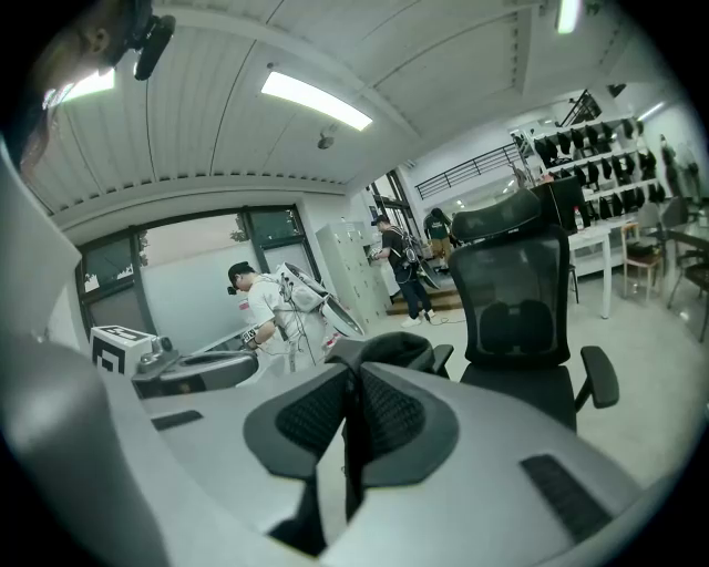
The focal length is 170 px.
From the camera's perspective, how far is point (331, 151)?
7.088 feet

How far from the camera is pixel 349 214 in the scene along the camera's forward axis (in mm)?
3458

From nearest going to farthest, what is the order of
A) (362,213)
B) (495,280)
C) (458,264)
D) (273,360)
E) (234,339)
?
1. (495,280)
2. (458,264)
3. (273,360)
4. (234,339)
5. (362,213)

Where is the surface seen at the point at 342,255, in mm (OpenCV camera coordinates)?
(-177, -388, 2524)

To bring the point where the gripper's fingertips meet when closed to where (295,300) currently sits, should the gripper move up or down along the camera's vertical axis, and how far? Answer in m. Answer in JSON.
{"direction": "down", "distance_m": 0.091}

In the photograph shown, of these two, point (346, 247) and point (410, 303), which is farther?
point (346, 247)

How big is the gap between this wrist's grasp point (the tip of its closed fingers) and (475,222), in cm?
74.5

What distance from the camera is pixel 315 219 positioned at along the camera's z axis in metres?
2.80

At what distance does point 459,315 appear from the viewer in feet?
6.70

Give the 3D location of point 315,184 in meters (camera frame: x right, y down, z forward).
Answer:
(-0.729, -1.790, 2.814)

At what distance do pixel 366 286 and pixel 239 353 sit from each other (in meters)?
2.60

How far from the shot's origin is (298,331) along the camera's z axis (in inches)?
46.22

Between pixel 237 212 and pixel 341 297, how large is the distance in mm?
2146

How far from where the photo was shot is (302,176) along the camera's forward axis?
8.415 ft

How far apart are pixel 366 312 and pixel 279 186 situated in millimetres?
2441

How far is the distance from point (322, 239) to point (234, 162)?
5.508 feet

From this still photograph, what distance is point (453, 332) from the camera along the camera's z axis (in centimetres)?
173.9

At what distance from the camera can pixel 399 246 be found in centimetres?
216.7

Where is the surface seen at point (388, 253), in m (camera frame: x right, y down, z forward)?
(0.453, -0.371, 2.198)

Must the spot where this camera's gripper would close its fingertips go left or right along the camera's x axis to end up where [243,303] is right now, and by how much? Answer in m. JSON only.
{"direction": "left", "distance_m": 1.187}

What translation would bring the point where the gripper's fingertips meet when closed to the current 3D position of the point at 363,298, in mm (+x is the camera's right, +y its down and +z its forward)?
(158, 232, 2545)

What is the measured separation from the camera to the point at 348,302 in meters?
2.62

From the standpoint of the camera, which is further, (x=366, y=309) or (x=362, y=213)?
(x=362, y=213)

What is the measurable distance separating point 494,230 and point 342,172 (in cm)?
309.2

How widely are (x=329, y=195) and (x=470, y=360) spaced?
11.249ft

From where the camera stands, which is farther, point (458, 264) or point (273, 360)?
point (273, 360)

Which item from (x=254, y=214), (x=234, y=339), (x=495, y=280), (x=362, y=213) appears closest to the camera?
(x=495, y=280)
